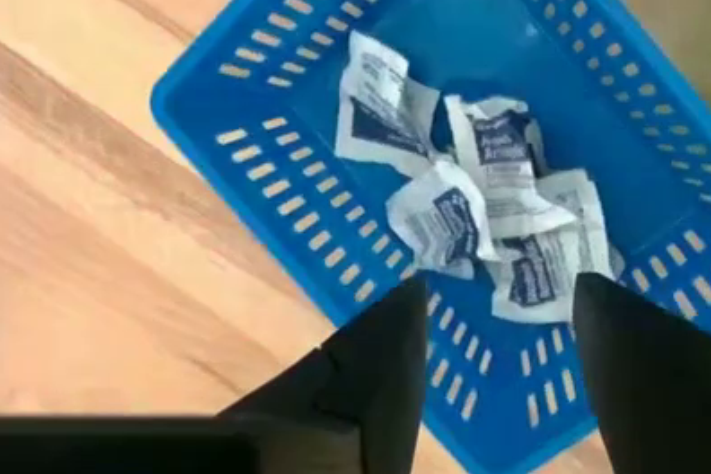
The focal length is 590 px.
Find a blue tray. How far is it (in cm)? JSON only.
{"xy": [263, 87], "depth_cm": 18.7}
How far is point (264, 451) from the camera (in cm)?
3.6
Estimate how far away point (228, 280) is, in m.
0.23
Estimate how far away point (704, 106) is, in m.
0.14
